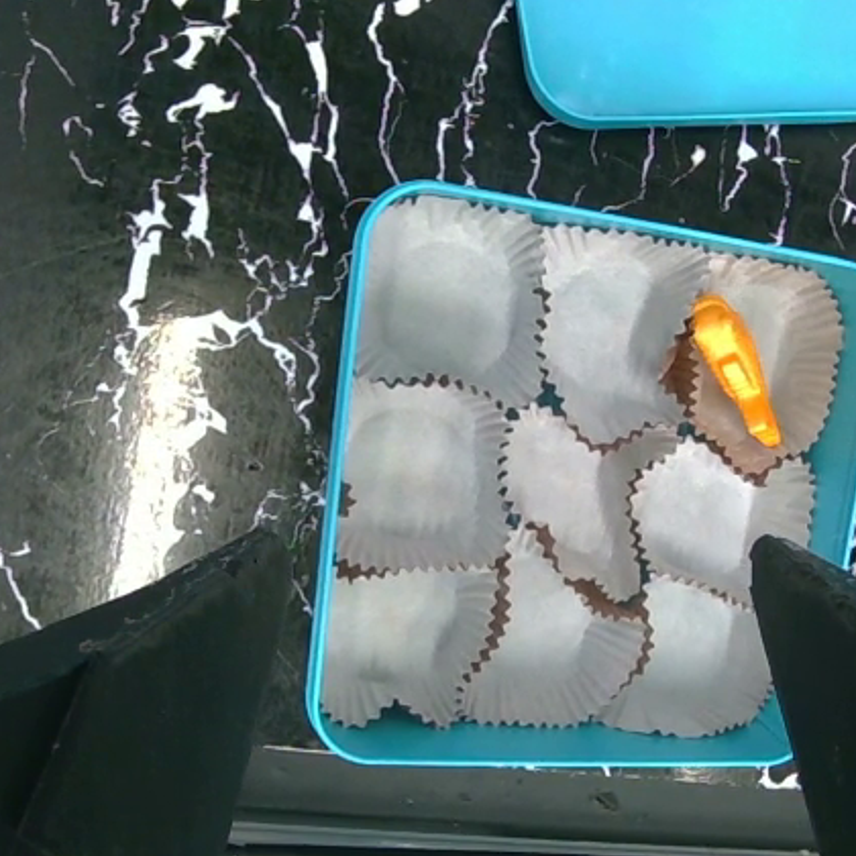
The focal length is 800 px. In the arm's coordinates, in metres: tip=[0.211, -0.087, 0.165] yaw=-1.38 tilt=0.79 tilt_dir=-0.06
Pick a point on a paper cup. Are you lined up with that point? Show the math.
Paper cup: at (420, 441)
Where the gripper would land if it went straight down: (438, 464)
Offset right in the picture ≈ -0.006 m
Offset up in the picture ≈ 0.008 m
Picture right, in the arm's axes = (cos(yaw), sin(yaw)) = (cos(-1.38), sin(-1.38)) = (0.190, -0.982)
Picture up, in the arm's axes = (-sin(yaw), cos(yaw)) = (0.982, 0.190)
Move = offset right × picture right + offset up × picture up = -0.006 × (0.190, -0.982) + 0.008 × (0.982, 0.190) = (0.007, 0.007) m
New position = tip + move = (0.211, -0.087) + (0.007, 0.007) = (0.218, -0.080) m
Distance to move = √(0.007² + 0.007²) = 0.010 m
Lined up (within 0.02 m)? 0.010 < 0.02, so yes
